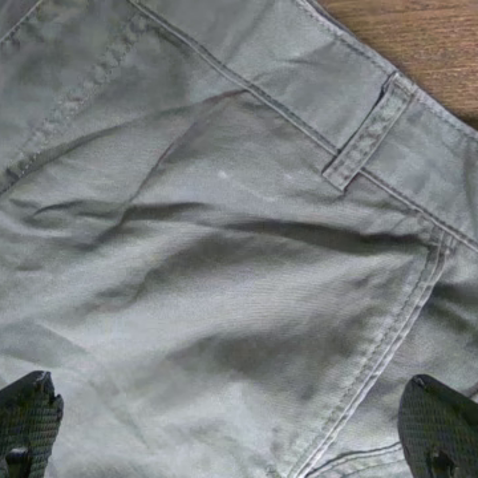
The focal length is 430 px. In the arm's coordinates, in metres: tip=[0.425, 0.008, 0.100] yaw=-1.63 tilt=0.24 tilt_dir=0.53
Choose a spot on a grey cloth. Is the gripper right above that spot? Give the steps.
Grey cloth: pixel (150, 199)
Spot straight below the gripper: (261, 261)
Gap right in the picture ≈ -0.052 m
Gap up in the picture ≈ 0.027 m
Picture right, in the arm's axes = (cos(yaw), sin(yaw)) = (cos(-1.63), sin(-1.63)) = (-0.059, -0.998)
Picture up, in the arm's axes = (-sin(yaw), cos(yaw)) = (0.998, -0.059)
Move = gap right × picture right + gap up × picture up = -0.052 × (-0.059, -0.998) + 0.027 × (0.998, -0.059) = (0.030, 0.050) m
New position = tip + move = (0.425, 0.008) + (0.030, 0.050) = (0.455, 0.058) m
Distance to move = √(0.030² + 0.050²) = 0.058 m
Lined up (within 0.02 m)? 0.058 ≥ 0.02, so no
